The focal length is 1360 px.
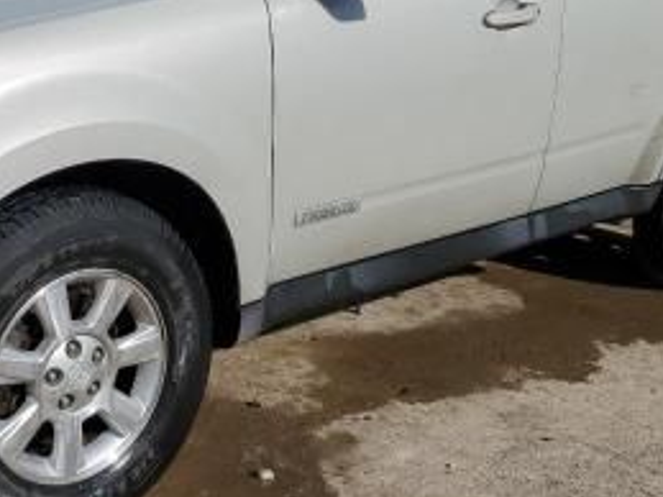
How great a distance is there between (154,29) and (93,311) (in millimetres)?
663

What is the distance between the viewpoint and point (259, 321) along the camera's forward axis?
352 centimetres

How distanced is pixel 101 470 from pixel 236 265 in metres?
0.60

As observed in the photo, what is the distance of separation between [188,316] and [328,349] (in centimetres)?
129

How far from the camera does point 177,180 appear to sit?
10.5 feet

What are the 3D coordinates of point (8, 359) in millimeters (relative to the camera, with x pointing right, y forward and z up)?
(-703, 2936, -245)

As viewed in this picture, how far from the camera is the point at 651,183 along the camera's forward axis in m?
4.84

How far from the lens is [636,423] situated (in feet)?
13.6

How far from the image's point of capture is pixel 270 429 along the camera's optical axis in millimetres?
3886

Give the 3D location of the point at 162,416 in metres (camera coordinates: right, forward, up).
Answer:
(-0.41, 3.29, -0.40)

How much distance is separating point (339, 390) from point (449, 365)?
1.47 ft

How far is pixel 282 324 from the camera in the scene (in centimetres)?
364

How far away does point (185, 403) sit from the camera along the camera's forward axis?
3.33 meters

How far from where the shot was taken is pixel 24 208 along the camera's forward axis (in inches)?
114

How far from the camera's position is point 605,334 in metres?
4.85

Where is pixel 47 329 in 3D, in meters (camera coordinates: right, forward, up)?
(-0.63, 2.99, -0.18)
